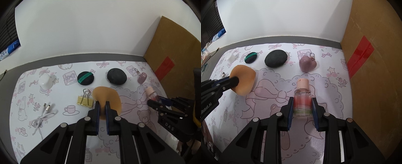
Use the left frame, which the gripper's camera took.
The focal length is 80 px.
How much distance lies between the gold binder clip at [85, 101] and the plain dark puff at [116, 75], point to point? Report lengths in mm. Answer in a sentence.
A string stretched from the gold binder clip at [85, 101] to the plain dark puff at [116, 75] would measure 99 mm.
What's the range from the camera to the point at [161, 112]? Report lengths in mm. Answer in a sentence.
The depth of the point at [161, 112] is 104 mm.
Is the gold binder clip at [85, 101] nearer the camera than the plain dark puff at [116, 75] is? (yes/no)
yes
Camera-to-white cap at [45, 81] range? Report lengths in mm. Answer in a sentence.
The camera is separated from the white cap at [45, 81] by 144 mm.
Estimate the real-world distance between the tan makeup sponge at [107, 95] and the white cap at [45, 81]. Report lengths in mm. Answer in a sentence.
A string stretched from the tan makeup sponge at [107, 95] to the white cap at [45, 81] would measure 143 mm.
